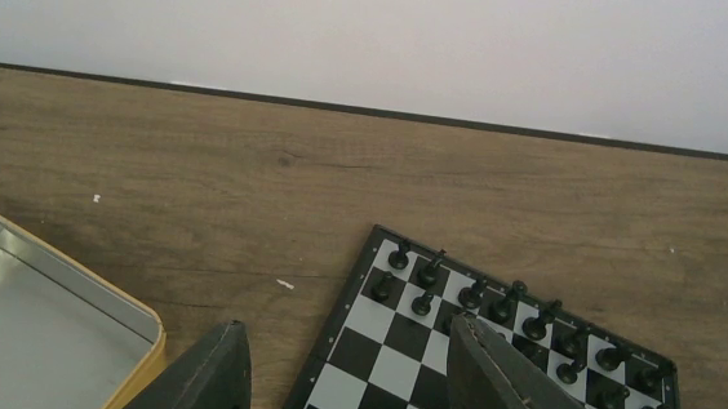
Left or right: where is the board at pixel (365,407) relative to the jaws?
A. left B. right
B
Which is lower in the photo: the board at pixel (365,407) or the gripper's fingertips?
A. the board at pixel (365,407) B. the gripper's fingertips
A
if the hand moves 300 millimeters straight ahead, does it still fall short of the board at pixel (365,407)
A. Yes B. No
B
